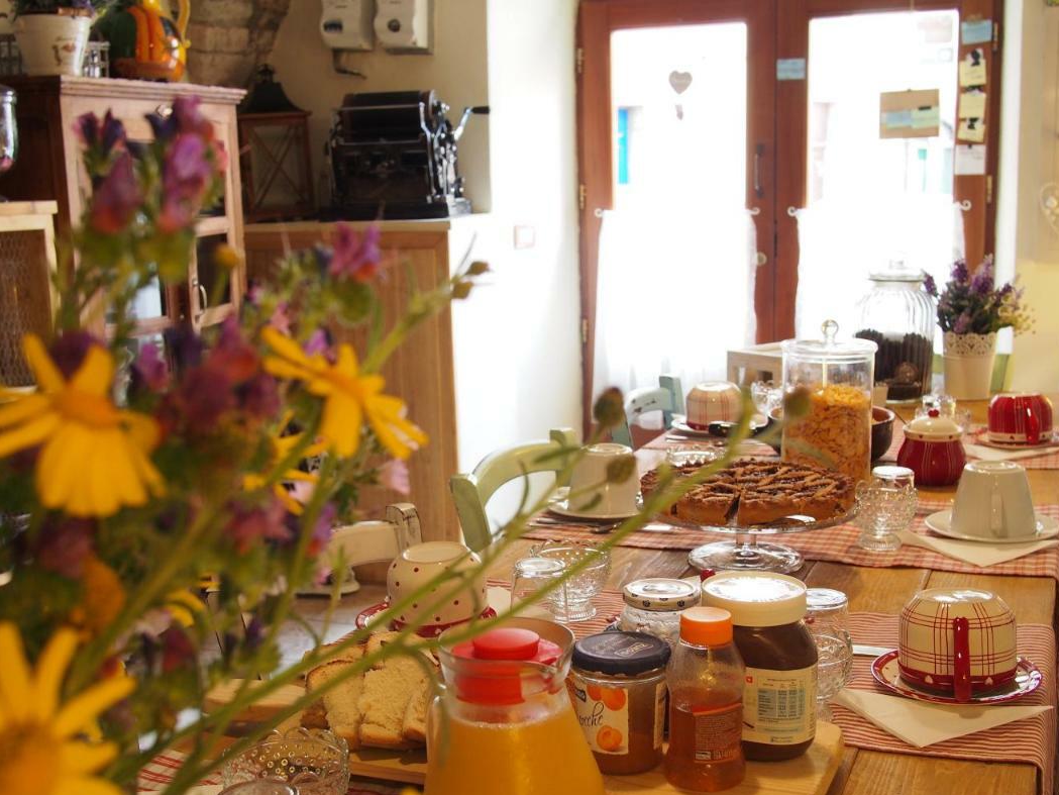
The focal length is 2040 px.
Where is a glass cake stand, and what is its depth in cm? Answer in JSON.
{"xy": [753, 544], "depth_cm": 248.5}
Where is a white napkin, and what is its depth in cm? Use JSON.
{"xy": [928, 715], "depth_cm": 187.7}
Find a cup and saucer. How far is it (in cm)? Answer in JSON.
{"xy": [957, 651], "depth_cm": 189.9}
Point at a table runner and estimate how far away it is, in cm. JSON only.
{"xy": [828, 547], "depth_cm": 250.9}
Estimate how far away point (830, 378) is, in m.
2.837
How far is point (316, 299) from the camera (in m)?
1.121
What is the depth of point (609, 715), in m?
1.691
